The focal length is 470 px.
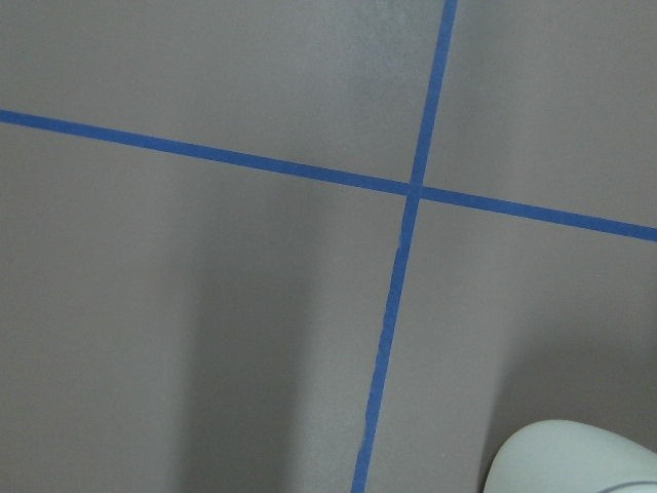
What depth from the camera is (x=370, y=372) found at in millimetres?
364

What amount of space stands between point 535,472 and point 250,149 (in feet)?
0.984

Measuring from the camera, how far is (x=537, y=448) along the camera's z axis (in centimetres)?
32.1

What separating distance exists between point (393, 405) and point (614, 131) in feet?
0.885

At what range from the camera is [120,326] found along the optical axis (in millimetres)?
372

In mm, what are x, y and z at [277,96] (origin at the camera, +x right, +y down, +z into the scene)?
(-41, -118, 375)

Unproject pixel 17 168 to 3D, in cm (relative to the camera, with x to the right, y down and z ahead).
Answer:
(-25.0, -6.1, 38.0)

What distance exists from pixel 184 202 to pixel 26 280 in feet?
0.461

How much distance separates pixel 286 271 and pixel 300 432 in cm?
12.4

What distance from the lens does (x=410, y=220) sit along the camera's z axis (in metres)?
0.367

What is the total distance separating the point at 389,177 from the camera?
36.9 cm

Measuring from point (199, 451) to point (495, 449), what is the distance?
22.6 cm

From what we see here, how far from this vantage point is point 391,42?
373mm

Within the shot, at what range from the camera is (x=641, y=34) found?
0.366 metres

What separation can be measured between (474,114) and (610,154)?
0.353ft

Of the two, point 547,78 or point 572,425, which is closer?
point 572,425

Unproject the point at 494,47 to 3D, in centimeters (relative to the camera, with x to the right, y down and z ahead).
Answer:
(12.8, -15.4, 37.0)

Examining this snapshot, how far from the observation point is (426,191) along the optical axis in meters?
0.368

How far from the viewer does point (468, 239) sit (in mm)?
365

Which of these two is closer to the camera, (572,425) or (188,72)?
(572,425)
